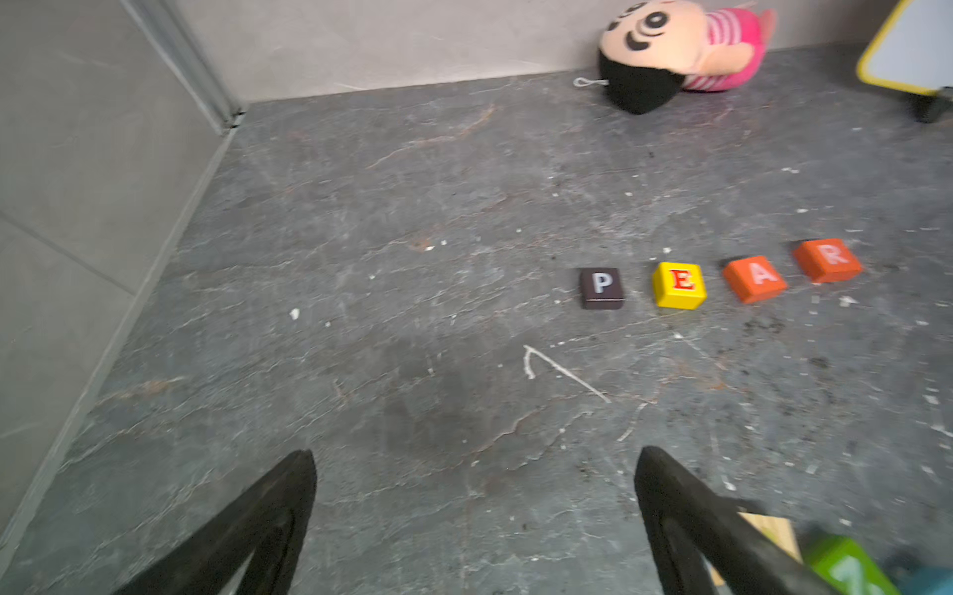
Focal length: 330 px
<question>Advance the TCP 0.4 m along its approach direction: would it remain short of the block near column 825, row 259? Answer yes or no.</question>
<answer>no</answer>
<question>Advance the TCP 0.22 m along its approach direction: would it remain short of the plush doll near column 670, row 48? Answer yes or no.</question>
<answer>yes</answer>
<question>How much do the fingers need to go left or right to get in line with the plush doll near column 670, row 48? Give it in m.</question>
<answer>0.193 m to the right</answer>
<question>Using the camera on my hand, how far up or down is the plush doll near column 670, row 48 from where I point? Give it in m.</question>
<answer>0.135 m up</answer>
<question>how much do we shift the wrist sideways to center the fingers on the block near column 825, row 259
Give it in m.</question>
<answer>0.280 m to the right</answer>
